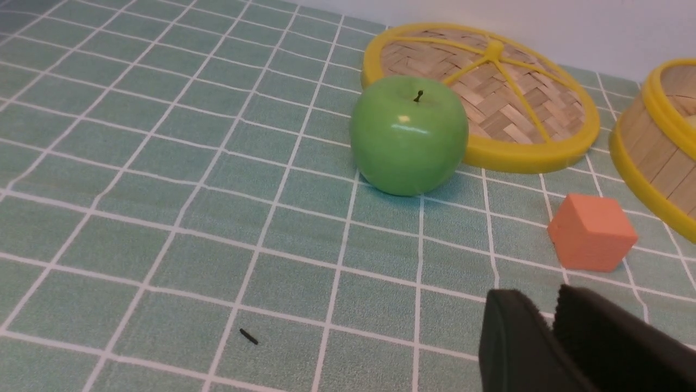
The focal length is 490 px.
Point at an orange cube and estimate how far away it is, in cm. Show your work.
Pixel: (591, 232)
Edge pixels: (588, 270), (597, 196)
Span in pixels = sqrt((597 - 588)^2 + (270 - 196)^2) = 75 px
Actual span ≈ 4.9 cm
Distance = focal length * actual span / span in pixels = 490 * 4.9 / 75 = 32.0 cm
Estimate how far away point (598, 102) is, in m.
0.499
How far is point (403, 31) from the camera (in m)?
0.479
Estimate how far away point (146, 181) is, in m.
0.300
